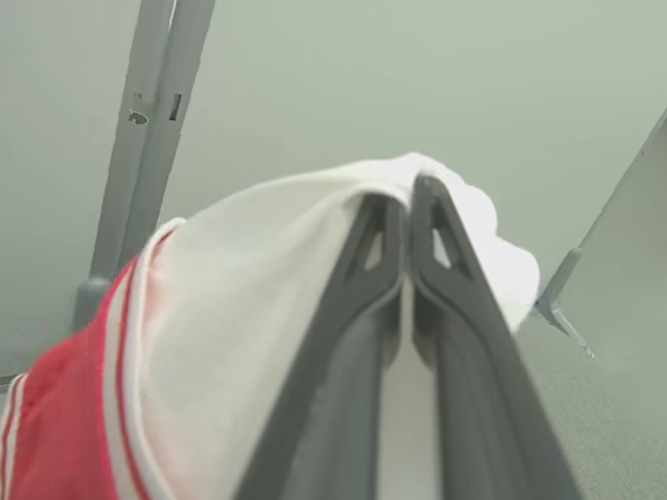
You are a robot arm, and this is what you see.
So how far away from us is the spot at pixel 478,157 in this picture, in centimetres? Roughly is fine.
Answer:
96 centimetres
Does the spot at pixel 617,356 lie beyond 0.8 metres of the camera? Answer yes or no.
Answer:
Yes
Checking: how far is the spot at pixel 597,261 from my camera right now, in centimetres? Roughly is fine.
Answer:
195 centimetres
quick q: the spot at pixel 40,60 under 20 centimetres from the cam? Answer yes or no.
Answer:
No
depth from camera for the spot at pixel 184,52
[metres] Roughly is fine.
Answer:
0.63 metres
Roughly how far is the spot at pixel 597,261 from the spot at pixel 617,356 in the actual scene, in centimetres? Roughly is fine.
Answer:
51 centimetres
